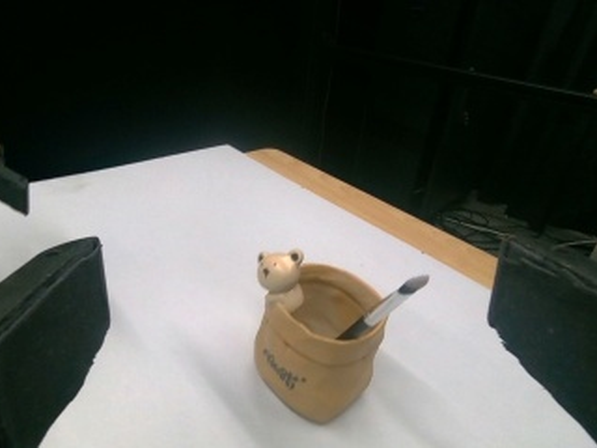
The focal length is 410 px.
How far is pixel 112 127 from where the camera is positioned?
0.903 meters

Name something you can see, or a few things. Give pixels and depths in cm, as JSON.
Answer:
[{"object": "holder", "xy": [318, 351], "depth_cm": 23.7}, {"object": "pen", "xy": [385, 307], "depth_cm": 19.6}]

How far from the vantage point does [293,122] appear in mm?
1436

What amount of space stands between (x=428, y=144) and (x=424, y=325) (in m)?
1.303

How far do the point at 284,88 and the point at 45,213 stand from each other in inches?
39.56

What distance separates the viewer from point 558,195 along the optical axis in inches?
72.23

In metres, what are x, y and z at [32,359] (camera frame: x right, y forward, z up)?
(-0.041, 0.059, -0.021)

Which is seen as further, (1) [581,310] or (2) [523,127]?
(2) [523,127]

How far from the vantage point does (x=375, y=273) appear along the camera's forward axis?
425 millimetres

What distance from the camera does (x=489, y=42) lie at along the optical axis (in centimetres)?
145.7

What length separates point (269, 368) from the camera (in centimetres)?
27.2

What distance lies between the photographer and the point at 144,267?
39.1 centimetres

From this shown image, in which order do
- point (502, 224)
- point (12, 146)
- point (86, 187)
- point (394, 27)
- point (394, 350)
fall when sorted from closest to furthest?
point (394, 350), point (86, 187), point (12, 146), point (394, 27), point (502, 224)

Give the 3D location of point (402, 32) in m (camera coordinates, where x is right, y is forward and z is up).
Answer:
(0.354, 1.435, 0.662)

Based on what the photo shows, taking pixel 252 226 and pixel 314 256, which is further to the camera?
pixel 252 226

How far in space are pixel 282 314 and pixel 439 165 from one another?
147.8cm

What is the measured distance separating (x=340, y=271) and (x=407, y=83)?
1.337 meters

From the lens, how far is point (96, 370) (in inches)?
11.04
